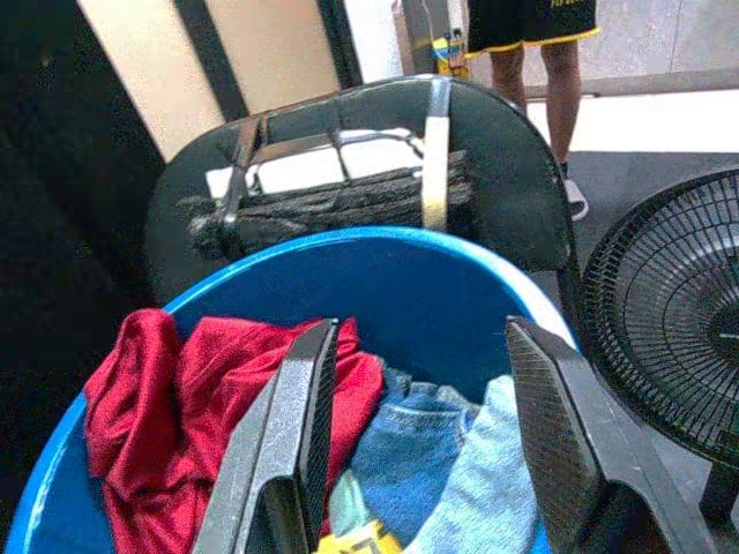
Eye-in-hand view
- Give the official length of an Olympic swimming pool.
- 50 metres
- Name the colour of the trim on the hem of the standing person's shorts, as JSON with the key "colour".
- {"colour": "yellow"}
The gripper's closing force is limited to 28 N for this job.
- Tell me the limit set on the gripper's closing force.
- The gripper's closing force is limited to 28 N.
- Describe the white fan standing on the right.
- The fan on the right is black, not white.
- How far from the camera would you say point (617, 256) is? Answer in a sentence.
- The distance between the lens and point (617, 256) is 49.9 centimetres.
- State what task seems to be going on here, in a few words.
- Picking up clothes with a gripper
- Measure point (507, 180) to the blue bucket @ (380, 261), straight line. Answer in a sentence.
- The distance of point (507, 180) from the blue bucket @ (380, 261) is about 16.8 centimetres.
